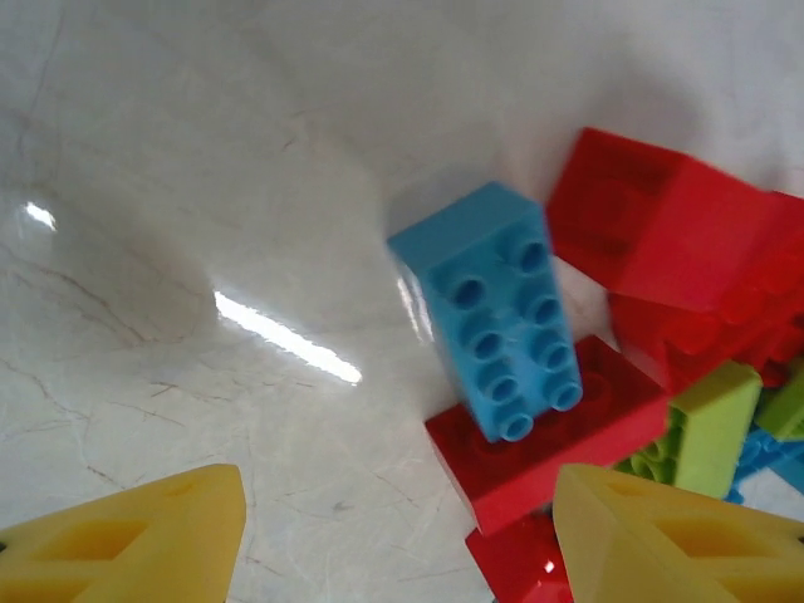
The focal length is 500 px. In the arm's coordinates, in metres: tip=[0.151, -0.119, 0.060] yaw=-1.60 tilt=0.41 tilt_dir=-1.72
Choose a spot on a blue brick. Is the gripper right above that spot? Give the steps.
Blue brick: pixel (479, 256)
Spot straight below the gripper: (328, 362)
Gap right in the picture ≈ 0.029 m
Gap up in the picture ≈ 0.033 m
Picture right, in the arm's axes = (cos(yaw), sin(yaw)) = (cos(-1.60), sin(-1.60)) = (-0.029, -1.000)
Picture up, in the arm's axes = (-sin(yaw), cos(yaw)) = (1.000, -0.029)
Move = gap right × picture right + gap up × picture up = 0.029 × (-0.029, -1.000) + 0.033 × (1.000, -0.029) = (0.032, -0.030) m
Target = tip + move = (0.151, -0.119) + (0.032, -0.030) = (0.183, -0.149) m
Length of the move = √(0.032² + (-0.030)²) = 0.044 m
Lined up (within 0.02 m)? 0.044 ≥ 0.02, so no
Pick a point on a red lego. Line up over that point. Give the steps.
Red lego: pixel (504, 480)
Spot straight below the gripper: (328, 362)
Gap right in the picture ≈ 0.037 m
Gap up in the picture ≈ -0.029 m
Picture right, in the arm's axes = (cos(yaw), sin(yaw)) = (cos(-1.60), sin(-1.60)) = (-0.029, -1.000)
Picture up, in the arm's axes = (-sin(yaw), cos(yaw)) = (1.000, -0.029)
Move = gap right × picture right + gap up × picture up = 0.037 × (-0.029, -1.000) + (-0.029) × (1.000, -0.029) = (-0.030, -0.036) m
Target = tip + move = (0.151, -0.119) + (-0.030, -0.036) = (0.121, -0.155) m
Length of the move = √((-0.030)² + (-0.036)²) = 0.047 m
Lined up already (within 0.02 m)? 0.047 ≥ 0.02, so no
